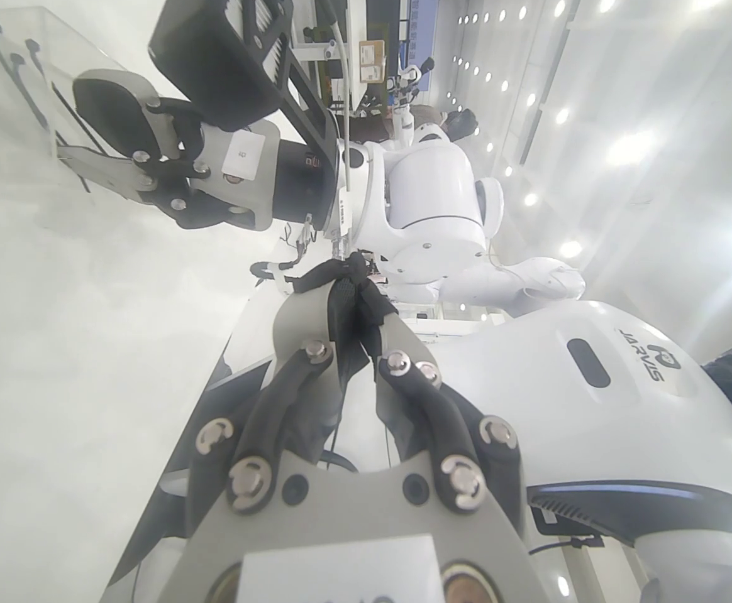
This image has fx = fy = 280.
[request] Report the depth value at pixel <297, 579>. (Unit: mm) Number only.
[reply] 49
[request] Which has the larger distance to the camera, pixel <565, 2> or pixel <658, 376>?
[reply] pixel <565, 2>
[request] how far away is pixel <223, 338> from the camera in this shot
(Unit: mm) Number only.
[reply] 379
